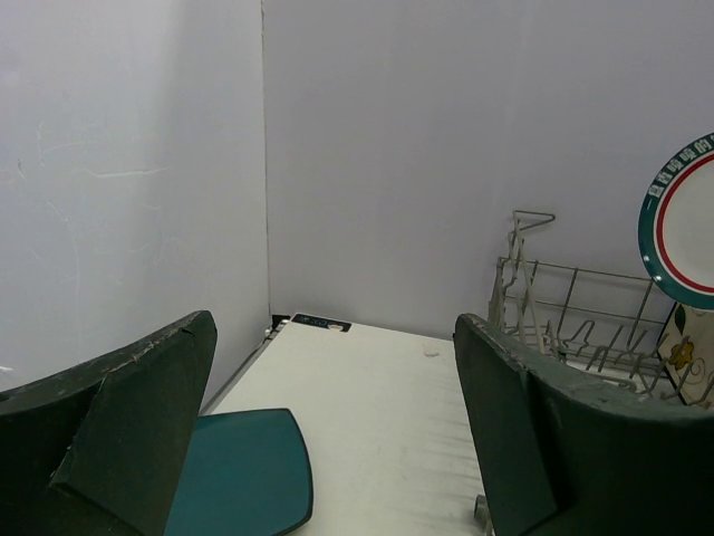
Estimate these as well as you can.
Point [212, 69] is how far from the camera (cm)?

54.7 centimetres

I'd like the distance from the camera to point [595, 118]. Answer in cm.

60.5 centimetres

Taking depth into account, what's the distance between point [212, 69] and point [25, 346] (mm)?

382 millimetres

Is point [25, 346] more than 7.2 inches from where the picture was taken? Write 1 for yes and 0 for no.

1

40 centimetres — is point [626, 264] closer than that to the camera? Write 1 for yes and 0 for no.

0

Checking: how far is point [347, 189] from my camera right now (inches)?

28.8 inches

